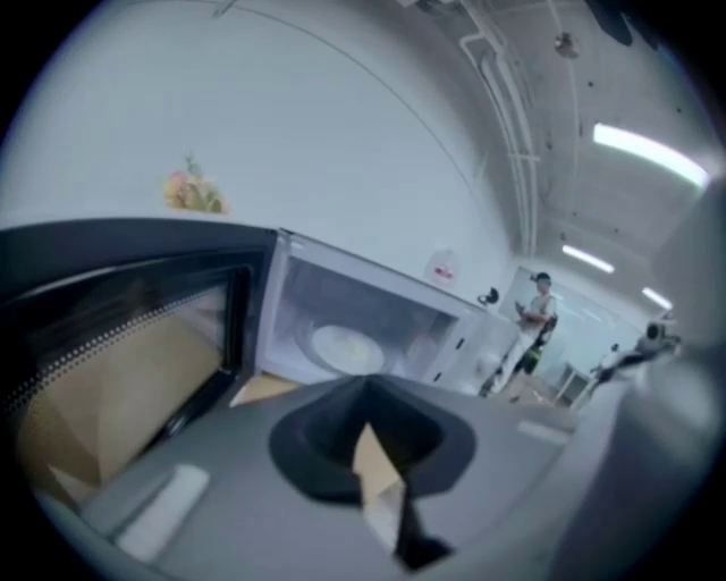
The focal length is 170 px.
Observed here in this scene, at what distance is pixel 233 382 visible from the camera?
17.4 centimetres

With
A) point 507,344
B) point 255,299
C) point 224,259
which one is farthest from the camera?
point 507,344

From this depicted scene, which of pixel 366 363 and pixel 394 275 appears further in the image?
pixel 366 363

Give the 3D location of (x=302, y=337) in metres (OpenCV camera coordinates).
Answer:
(-0.129, 0.097, 0.328)

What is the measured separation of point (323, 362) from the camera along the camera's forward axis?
27.5 cm

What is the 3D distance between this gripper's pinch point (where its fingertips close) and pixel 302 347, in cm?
23.5

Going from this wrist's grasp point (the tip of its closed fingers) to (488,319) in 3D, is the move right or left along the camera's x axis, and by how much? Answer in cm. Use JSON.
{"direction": "right", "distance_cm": 19.1}

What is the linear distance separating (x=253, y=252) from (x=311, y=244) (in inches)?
2.74

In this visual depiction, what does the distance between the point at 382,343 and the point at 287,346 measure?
0.225m

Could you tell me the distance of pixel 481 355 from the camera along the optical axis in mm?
250

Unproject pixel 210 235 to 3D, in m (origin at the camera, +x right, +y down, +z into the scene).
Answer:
(-0.102, -0.036, 0.087)

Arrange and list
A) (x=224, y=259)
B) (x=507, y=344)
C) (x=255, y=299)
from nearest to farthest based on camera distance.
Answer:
1. (x=224, y=259)
2. (x=255, y=299)
3. (x=507, y=344)

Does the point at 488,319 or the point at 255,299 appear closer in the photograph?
the point at 255,299

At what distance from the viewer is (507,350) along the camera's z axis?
24.6 centimetres

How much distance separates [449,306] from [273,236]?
25.5 cm

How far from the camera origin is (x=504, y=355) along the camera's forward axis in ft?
0.818

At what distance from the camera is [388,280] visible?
222mm

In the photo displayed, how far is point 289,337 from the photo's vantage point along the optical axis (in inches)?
12.40

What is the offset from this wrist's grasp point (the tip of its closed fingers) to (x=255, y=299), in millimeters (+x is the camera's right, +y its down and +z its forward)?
(-140, -42, 75)

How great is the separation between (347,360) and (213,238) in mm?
277

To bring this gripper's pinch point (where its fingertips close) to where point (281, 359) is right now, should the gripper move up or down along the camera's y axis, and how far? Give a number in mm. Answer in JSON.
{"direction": "down", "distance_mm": 63}

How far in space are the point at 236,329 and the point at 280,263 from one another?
0.316 ft

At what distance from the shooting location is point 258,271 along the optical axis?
0.169 meters

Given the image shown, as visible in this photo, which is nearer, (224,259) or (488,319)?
(224,259)

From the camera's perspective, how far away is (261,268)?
17.3 centimetres

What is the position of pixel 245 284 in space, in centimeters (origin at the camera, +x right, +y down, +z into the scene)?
(-12.7, -0.6, 15.9)

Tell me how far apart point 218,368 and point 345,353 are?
0.698ft
